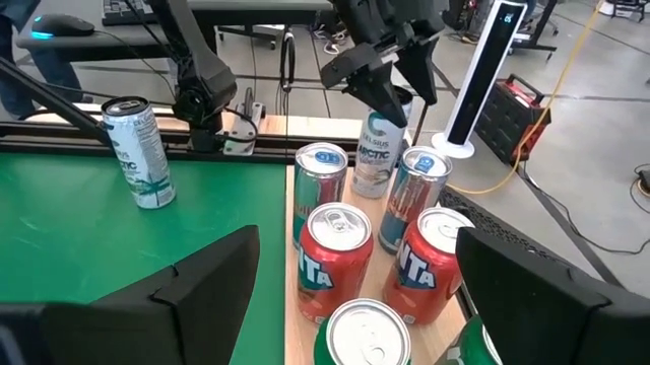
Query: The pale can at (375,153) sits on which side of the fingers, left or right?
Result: right
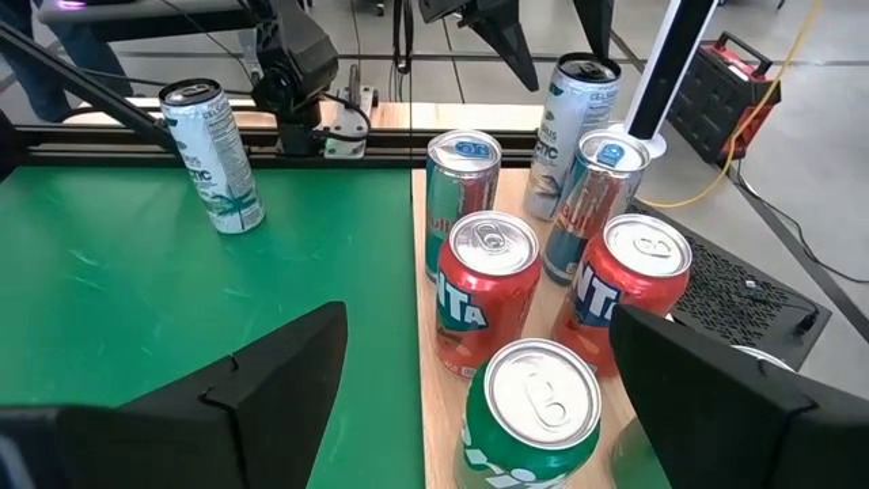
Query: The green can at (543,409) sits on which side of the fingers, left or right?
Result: right
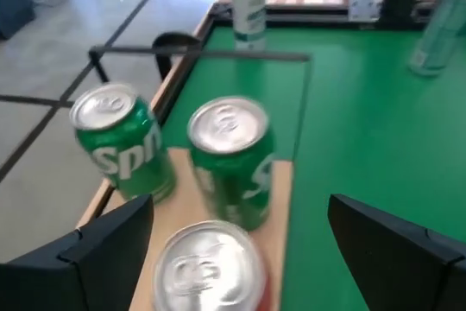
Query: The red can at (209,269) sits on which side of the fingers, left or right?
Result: left
